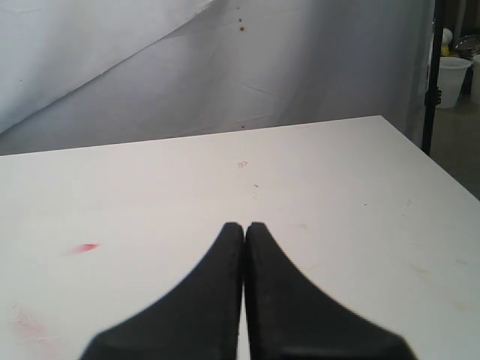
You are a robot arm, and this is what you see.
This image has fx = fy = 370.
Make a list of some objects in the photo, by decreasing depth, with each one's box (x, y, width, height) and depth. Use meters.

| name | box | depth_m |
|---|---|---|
| white plastic bucket | [471, 55, 9, 49] | 3.023 |
| white plastic bucket | [437, 57, 34, 52] | 2.808 |
| black metal pole | [422, 0, 23, 155] | 0.993 |
| white plastic sheet | [0, 0, 434, 154] | 0.962 |
| white plastic sheet | [0, 0, 210, 132] | 0.876 |

